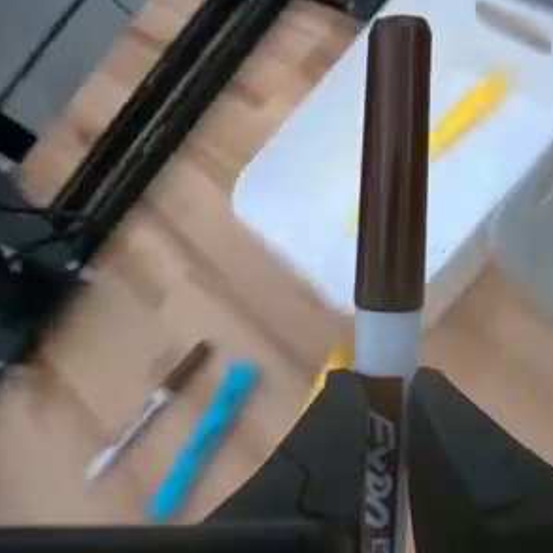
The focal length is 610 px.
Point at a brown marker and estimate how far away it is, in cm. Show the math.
Location: (389, 274)
Edge pixels: (356, 321), (420, 323)
Size in the image = √((420 − 356)² + (323 − 321)²) = 64 px
True size ≈ 1.1 cm
Depth = focal length × true size / size in the image = 610 × 1.1 / 64 = 10.5 cm
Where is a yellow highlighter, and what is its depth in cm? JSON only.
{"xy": [482, 99], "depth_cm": 41.1}
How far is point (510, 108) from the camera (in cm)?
40.4
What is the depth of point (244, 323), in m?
0.45
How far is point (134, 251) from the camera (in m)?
0.53
